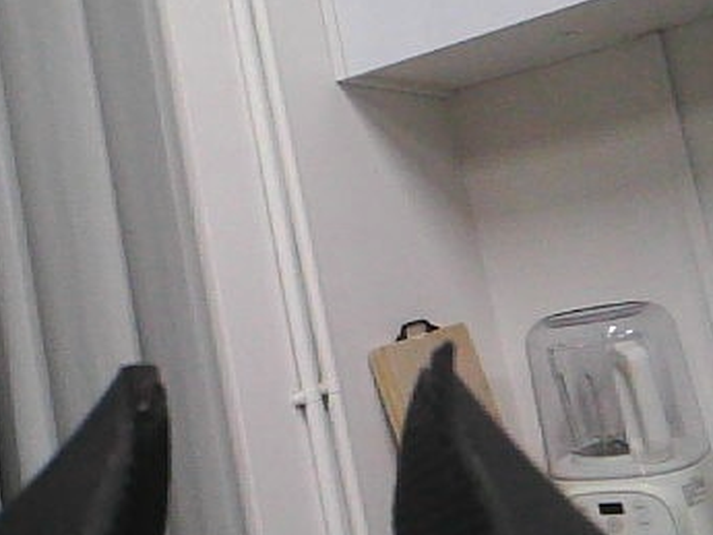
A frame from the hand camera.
Input: Work out how far the blender at pixel x=616, y=418 is from the camera's viewpoint.
Output: about 1.34 m
Input: Which has more distance from the camera: the point at x=73, y=410 or the point at x=160, y=391?
Output: the point at x=73, y=410
Input: At what distance from the camera does the point at x=288, y=98 appear?
Output: about 1.22 m
